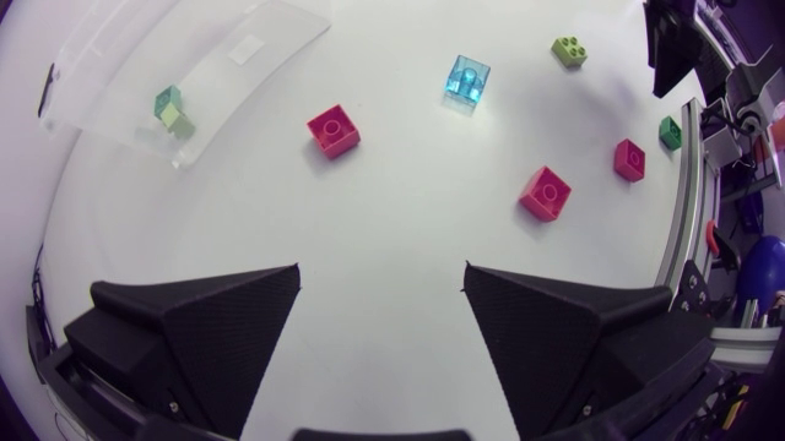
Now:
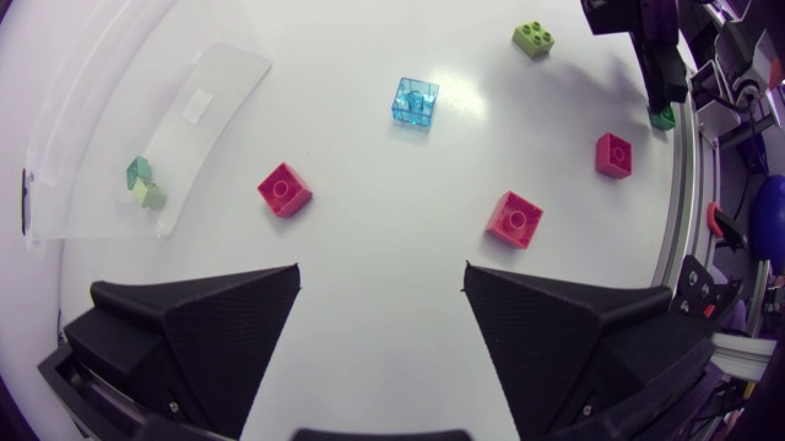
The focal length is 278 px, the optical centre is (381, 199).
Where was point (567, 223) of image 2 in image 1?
[586, 210]
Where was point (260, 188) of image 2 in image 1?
[310, 123]
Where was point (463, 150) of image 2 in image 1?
[503, 128]
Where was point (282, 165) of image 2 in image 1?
[337, 107]
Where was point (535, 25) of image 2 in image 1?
[573, 39]
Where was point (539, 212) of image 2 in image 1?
[568, 189]
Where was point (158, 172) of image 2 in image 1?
[190, 104]
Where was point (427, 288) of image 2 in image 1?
[460, 247]
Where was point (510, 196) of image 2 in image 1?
[545, 170]
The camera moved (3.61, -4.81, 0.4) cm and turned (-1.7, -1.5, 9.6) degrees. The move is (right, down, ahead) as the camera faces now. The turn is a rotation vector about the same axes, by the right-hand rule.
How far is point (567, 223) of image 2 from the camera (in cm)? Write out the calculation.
Match in image 1: (586, 210)
Lens distortion: too large to triangulate
Depth by eye ≈ 19.5 cm
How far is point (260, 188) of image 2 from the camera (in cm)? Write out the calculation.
Match in image 1: (310, 123)
Lens distortion: small
With the camera's turn undone = (310, 123) rotated by (1.7, 1.5, -9.6) degrees = (305, 127)
Shift in y = 127 − 188 = -61 px
Pixels from centre = 127 − 199 = -72 px
Depth = (focal length × move down − pixels from centre × move ahead) ÷ shift = (278 × (-4.81) − (-72) × 0.4) ÷ (-61) = (-1337.18 − (-28.8)) ÷ (-61) = -1308.38 ÷ (-61) = 21.4 cm
